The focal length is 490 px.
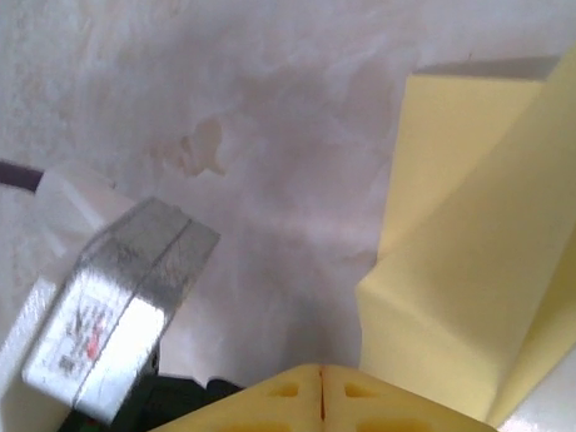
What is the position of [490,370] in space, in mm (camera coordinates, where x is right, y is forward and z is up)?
(49, 116, -37)

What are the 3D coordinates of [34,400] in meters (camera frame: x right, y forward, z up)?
(-0.063, 0.126, -0.046)

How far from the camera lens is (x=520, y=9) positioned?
11.7cm

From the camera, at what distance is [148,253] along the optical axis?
0.11 m

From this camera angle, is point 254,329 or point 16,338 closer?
point 16,338

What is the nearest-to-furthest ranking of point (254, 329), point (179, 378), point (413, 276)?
point (413, 276), point (179, 378), point (254, 329)

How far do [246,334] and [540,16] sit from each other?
0.16m

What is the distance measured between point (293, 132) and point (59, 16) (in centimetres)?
32.3

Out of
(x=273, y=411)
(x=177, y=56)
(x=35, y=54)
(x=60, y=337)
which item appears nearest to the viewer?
(x=273, y=411)

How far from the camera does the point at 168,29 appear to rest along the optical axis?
263 mm

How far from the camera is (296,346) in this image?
189 millimetres

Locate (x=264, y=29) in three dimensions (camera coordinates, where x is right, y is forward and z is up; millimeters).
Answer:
(-9, 198, 75)

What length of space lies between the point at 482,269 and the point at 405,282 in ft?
0.08

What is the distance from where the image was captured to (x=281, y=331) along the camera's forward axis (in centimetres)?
19.5

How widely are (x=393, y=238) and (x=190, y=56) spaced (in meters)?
0.15

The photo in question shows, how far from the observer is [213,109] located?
0.23 m

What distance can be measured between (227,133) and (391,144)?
0.09 metres

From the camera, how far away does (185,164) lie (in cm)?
25.1

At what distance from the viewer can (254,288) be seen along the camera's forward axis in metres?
0.21

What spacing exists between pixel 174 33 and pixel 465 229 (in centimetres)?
19.6

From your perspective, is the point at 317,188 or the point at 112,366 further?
the point at 317,188

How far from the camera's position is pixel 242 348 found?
0.22 m

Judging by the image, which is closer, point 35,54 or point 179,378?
point 179,378
